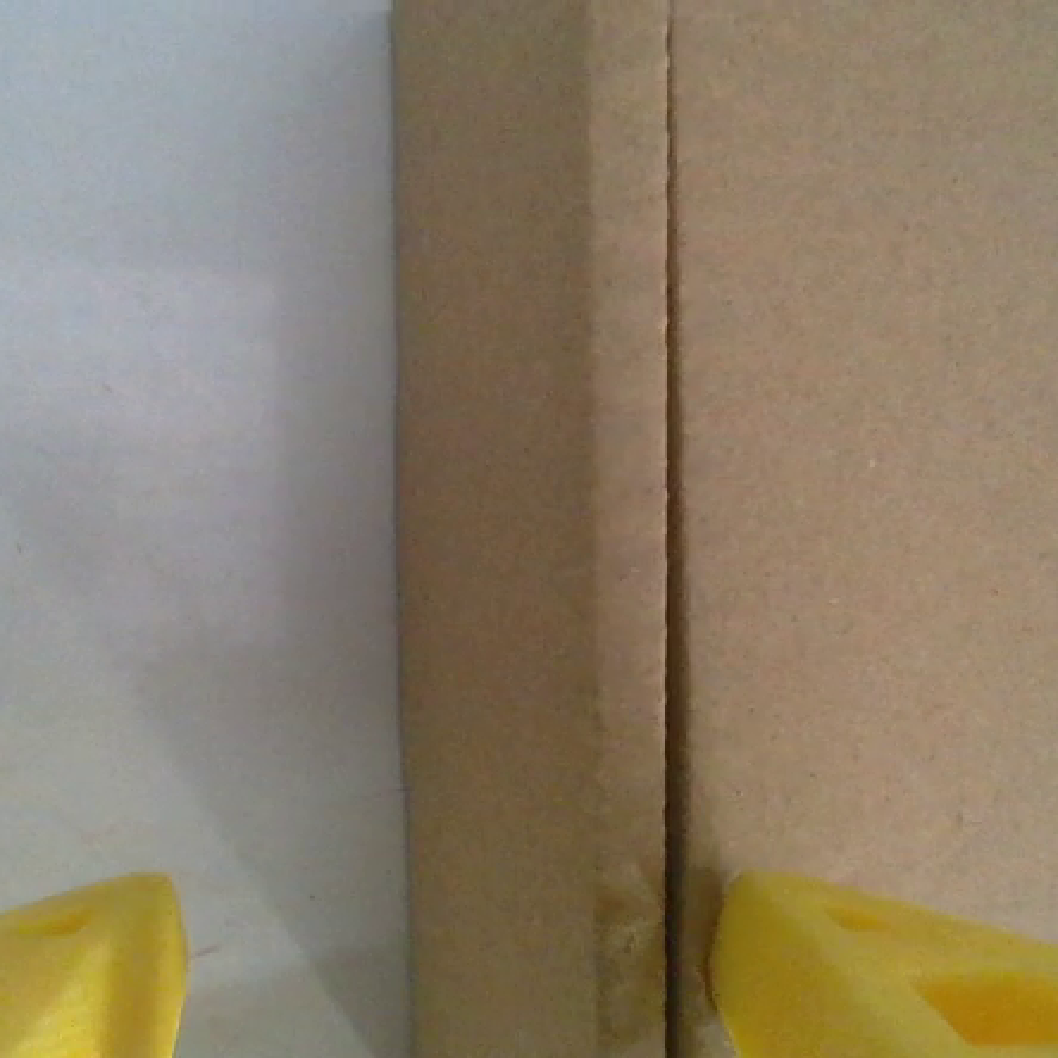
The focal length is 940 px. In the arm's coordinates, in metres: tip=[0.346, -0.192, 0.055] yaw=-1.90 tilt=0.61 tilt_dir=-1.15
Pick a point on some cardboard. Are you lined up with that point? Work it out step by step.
Cardboard: at (916, 477)
Where the gripper would land, going straight down: (330, 819)
Gap right in the image ≈ 0.046 m
Gap up in the image ≈ 0.043 m
Image right, in the arm's axes = (cos(yaw), sin(yaw)) = (cos(-1.90), sin(-1.90)) = (-0.323, -0.946)
Image up, in the arm's axes = (-sin(yaw), cos(yaw)) = (0.946, -0.323)
Move = gap right × image right + gap up × image up = 0.046 × (-0.323, -0.946) + 0.043 × (0.946, -0.323) = (0.026, -0.057) m
Target = tip + move = (0.346, -0.192) + (0.026, -0.057) = (0.372, -0.249) m
Distance to move = √(0.026² + (-0.057)²) = 0.063 m
Lined up (within 0.02 m)? 0.063 ≥ 0.02, so no
